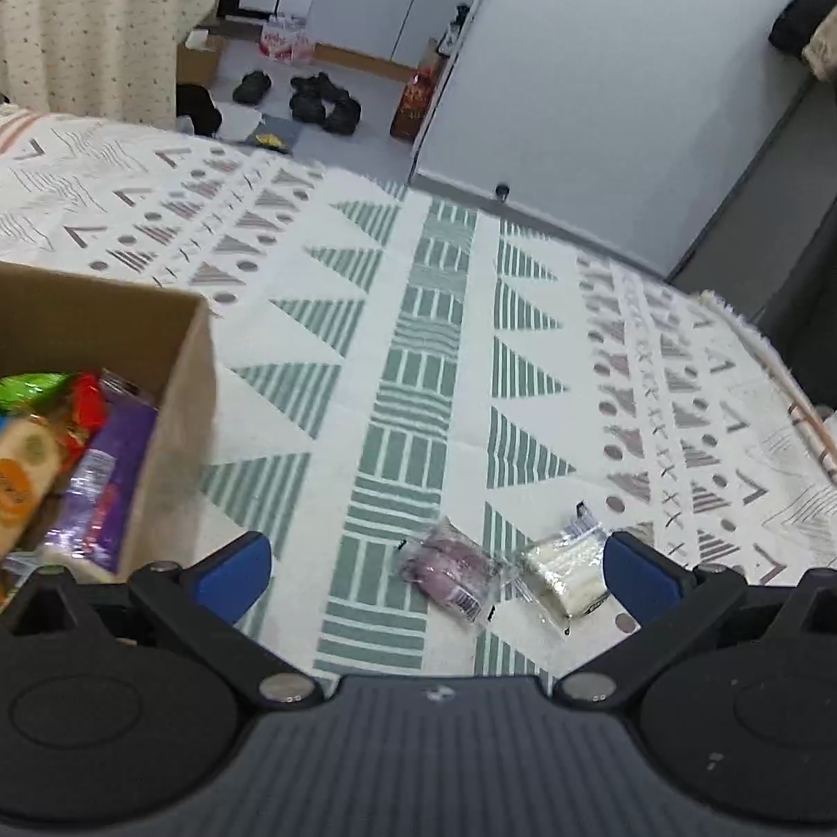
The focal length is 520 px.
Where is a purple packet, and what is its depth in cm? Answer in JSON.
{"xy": [450, 567], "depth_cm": 25.9}
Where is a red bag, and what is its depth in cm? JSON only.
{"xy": [415, 100], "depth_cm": 152.3}
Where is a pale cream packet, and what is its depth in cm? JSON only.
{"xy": [565, 567], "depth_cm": 28.4}
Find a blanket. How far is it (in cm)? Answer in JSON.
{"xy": [430, 366], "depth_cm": 38.0}
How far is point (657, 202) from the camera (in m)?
1.384
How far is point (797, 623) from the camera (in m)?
0.066
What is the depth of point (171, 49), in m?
0.607
